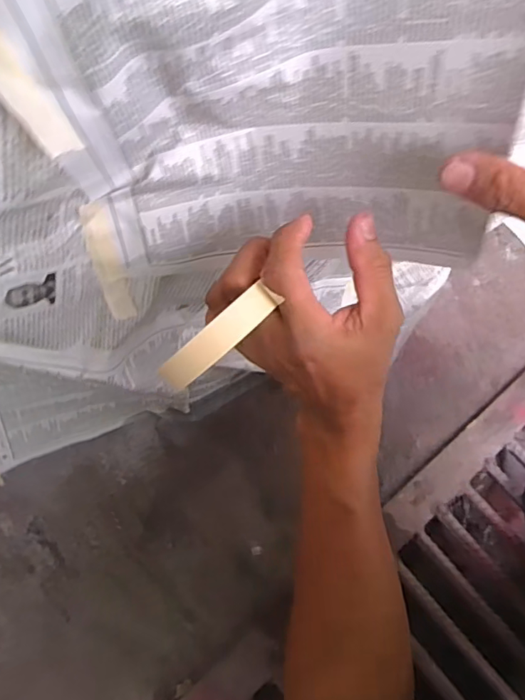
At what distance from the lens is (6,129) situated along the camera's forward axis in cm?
24.4

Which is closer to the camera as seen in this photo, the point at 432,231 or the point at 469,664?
the point at 432,231

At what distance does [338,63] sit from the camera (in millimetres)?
290

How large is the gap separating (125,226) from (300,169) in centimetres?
12.3

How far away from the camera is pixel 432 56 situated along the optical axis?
275mm

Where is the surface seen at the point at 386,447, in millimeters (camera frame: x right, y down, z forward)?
(166, 132, 721)

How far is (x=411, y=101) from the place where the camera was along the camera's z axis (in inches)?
11.52

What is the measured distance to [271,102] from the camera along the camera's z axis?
30.7 centimetres

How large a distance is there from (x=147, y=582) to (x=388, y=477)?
0.34 meters

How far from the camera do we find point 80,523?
0.64 metres

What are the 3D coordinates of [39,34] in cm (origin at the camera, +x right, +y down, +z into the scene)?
(-9.9, -14.0, 21.7)

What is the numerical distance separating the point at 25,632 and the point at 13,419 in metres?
0.26

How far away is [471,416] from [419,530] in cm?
17.6

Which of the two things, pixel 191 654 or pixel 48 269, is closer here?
pixel 48 269

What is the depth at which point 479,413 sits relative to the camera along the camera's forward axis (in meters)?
0.75

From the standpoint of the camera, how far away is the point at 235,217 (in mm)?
363

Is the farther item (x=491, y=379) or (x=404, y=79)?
(x=491, y=379)

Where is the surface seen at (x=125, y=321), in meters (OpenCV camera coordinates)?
(-0.107, -0.022, 0.391)

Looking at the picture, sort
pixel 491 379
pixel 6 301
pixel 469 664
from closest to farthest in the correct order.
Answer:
pixel 6 301, pixel 469 664, pixel 491 379

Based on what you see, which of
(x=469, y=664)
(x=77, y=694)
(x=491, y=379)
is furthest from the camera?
(x=491, y=379)

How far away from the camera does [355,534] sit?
351 mm

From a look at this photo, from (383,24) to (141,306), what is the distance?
0.24 m

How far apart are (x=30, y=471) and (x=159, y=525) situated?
7.16 inches
